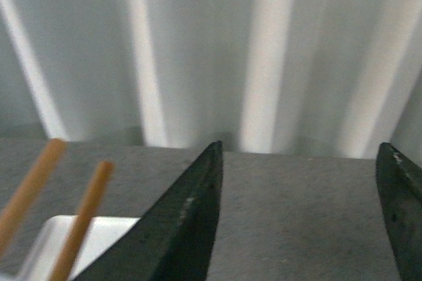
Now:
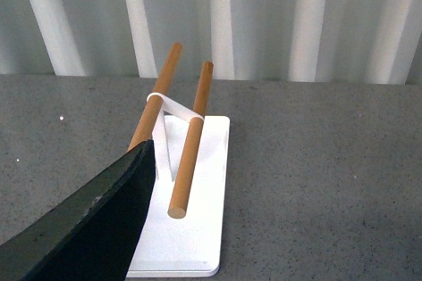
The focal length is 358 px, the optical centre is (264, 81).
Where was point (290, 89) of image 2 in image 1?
[235, 163]
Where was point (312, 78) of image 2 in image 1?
[267, 149]
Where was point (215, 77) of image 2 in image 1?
[145, 144]
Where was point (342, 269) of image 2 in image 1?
out of view
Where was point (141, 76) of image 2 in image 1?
[48, 138]
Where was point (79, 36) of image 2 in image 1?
out of view
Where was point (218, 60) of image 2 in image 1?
[147, 123]
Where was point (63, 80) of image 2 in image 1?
out of view
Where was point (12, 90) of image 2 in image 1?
out of view
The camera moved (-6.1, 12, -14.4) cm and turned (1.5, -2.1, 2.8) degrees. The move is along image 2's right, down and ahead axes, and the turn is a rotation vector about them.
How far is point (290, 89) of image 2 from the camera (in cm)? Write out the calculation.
In image 1: (235, 163)
Lens distortion: small
Corrected for the turn = (235, 163) rotated by (-1.5, 2.1, -2.8) degrees = (252, 174)
Shift in y = 174 - 89 = 85 px
Pixels from centre = 174 - 81 = 93 px
Depth = (focal length * move down - pixels from centre * move ahead) / shift = (358 * 12 - 93 * (-14.4)) / 85 = (4296 - (-1339.2)) / 85 = 5635.2 / 85 = 66.3 cm
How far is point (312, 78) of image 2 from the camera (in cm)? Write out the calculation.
In image 1: (267, 149)
Lens distortion: small
Corrected for the turn = (267, 149) rotated by (-1.5, 2.1, -2.8) degrees = (284, 158)
Shift in y = 158 - 78 = 80 px
Pixels from centre = 158 - 81 = 77 px
Depth = (focal length * move down - pixels from centre * move ahead) / shift = (358 * 12 - 77 * (-14.4)) / 80 = (4296 - (-1108.8)) / 80 = 5404.8 / 80 = 67.6 cm
